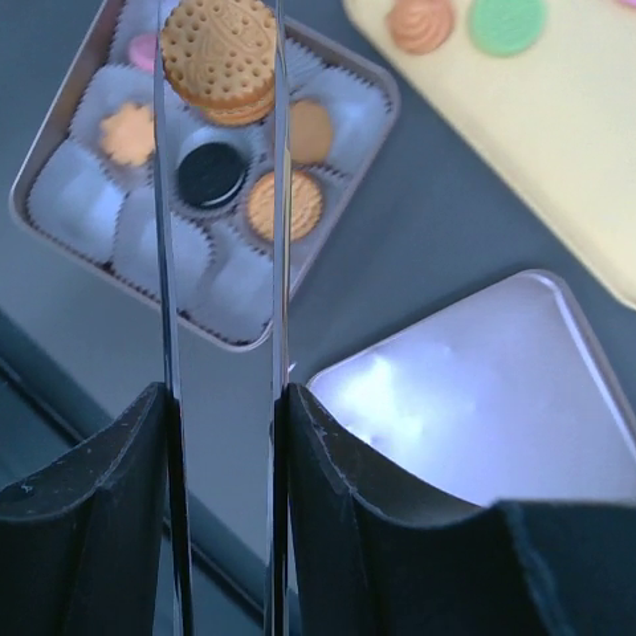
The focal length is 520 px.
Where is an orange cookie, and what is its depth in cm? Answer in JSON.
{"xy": [216, 60], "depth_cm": 19.7}
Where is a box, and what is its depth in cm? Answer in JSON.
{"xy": [41, 159], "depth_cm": 33.6}
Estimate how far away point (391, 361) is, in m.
0.356
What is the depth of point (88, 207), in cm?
35.5
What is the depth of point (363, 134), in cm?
33.3
